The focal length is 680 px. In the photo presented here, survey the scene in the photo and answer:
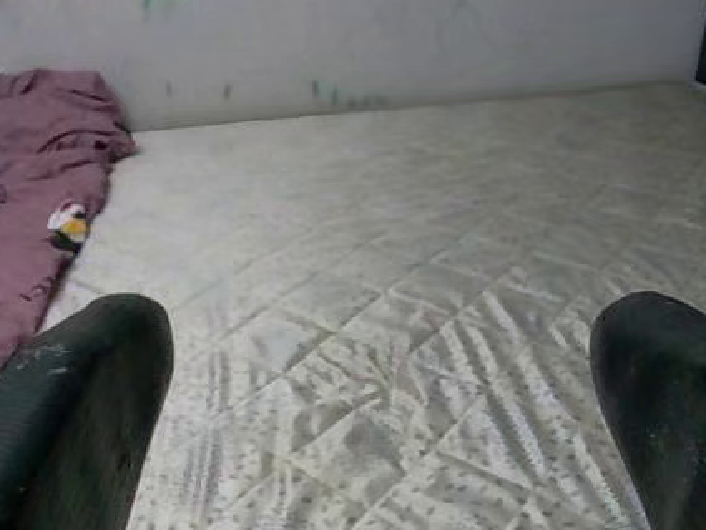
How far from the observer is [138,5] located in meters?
1.26

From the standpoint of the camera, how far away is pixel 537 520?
20.31 inches

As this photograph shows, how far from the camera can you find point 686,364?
0.250 feet

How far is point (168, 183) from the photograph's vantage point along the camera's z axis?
43.78 inches

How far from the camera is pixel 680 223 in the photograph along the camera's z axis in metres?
0.92

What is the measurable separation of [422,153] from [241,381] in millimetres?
637

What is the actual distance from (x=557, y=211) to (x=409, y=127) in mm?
424

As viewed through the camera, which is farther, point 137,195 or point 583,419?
point 137,195

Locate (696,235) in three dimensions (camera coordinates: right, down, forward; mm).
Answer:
(456, -39, 895)

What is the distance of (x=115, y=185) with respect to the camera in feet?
3.66

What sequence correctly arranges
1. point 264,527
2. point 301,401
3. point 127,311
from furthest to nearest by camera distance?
1. point 301,401
2. point 264,527
3. point 127,311

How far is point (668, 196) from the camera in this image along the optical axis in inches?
39.31

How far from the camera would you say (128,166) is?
118.4 cm

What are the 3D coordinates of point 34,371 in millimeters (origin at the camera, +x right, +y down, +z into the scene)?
(-34, 12, 71)

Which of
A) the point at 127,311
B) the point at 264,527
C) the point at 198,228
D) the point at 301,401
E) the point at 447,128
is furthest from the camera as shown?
the point at 447,128

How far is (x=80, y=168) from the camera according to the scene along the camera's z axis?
1.10 meters

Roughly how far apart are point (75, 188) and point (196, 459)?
615mm

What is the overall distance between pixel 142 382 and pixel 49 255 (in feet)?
2.89

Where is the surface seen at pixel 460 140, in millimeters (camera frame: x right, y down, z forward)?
(195, -224, 1228)

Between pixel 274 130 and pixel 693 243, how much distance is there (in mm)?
773

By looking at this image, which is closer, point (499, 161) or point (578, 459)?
point (578, 459)

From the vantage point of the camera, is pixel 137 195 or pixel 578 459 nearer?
pixel 578 459

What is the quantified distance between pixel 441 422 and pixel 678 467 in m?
0.55
